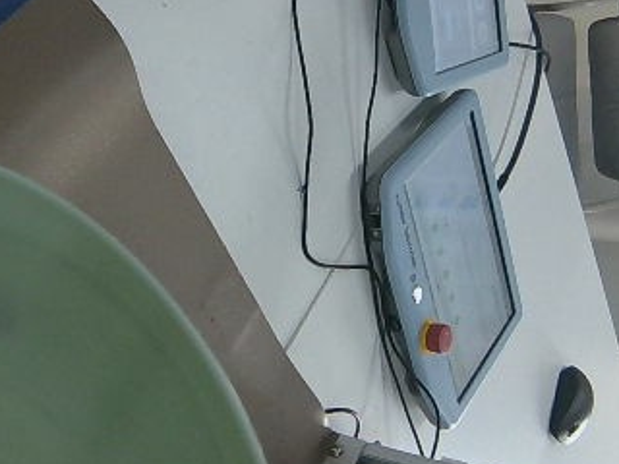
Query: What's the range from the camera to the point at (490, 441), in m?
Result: 1.109 meters
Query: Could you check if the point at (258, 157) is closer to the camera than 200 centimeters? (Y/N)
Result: Y
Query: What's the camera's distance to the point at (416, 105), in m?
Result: 0.914 meters
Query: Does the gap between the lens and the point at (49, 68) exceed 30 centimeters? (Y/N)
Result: Y
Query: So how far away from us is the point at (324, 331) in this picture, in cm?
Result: 80.3 centimeters
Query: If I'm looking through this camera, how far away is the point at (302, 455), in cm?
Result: 59.6 centimeters
